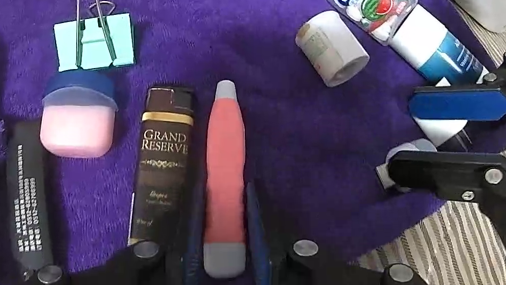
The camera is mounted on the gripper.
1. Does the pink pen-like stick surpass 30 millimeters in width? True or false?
False.
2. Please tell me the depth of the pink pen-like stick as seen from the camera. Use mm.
109 millimeters.
